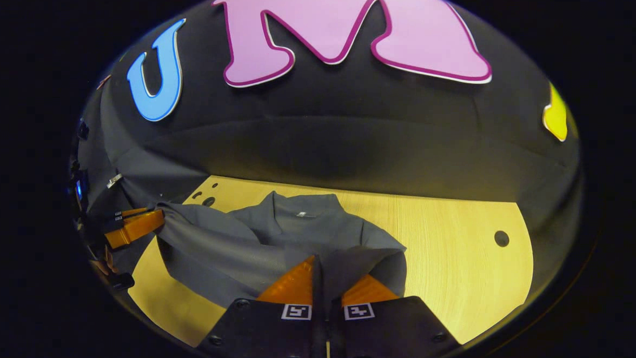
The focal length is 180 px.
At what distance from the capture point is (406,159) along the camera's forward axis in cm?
27.2

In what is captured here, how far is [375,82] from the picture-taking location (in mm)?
171

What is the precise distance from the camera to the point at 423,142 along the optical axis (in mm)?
228

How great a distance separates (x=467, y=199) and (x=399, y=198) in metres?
0.197

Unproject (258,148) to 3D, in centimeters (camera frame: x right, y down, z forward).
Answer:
(-12.5, -7.3, 34.5)

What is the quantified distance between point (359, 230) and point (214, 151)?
0.420 m

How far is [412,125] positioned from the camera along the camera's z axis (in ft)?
0.686

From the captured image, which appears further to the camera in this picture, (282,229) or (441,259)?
(282,229)

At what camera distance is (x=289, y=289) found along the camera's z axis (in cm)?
8.0

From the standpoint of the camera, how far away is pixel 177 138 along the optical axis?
379mm

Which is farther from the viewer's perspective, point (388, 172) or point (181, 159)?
point (181, 159)

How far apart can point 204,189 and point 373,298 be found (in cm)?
69.6

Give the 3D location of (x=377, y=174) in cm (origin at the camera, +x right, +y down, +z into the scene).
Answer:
(11.8, -1.1, 33.1)

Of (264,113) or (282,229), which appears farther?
(282,229)

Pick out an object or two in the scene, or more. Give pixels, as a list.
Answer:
- garment (234, 250)

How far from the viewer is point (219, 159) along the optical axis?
0.440 metres

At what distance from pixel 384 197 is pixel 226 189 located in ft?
1.657

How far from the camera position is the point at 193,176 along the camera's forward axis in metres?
0.625
